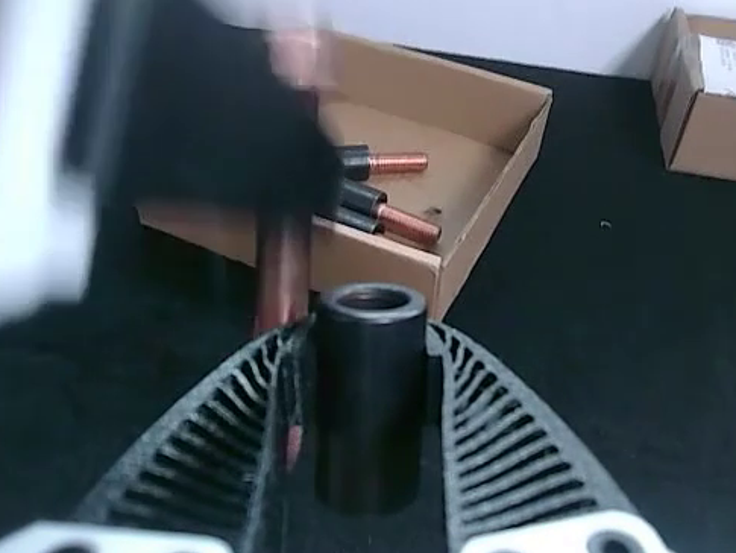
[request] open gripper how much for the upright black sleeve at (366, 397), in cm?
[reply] around 2.1 cm
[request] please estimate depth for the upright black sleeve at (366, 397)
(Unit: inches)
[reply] around 4.8 in
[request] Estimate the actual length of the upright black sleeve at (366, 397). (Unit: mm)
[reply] around 44 mm
